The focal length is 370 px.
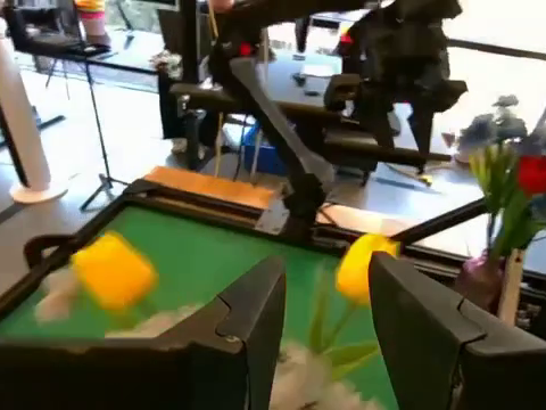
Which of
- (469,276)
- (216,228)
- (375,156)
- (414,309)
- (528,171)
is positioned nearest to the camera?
(414,309)

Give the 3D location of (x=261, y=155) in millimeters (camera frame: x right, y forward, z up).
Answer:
(-75, 2392, 318)

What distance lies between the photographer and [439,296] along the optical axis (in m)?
0.076

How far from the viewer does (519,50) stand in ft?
8.826

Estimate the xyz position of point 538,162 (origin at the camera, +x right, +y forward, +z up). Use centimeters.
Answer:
(29.5, 39.3, 4.7)

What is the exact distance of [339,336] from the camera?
1.804ft

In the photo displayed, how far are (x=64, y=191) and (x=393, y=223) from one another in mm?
2089

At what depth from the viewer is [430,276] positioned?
65.7 cm

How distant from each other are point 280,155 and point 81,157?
7.671ft

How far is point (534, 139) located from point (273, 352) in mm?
429

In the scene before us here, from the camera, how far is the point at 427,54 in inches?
16.84

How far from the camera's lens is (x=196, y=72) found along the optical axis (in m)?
1.020

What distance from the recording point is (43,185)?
218.5 centimetres

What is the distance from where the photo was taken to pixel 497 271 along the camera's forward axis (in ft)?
1.790

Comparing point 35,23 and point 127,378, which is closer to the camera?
point 127,378

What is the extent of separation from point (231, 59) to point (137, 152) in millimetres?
2205

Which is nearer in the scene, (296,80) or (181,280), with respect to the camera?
(181,280)
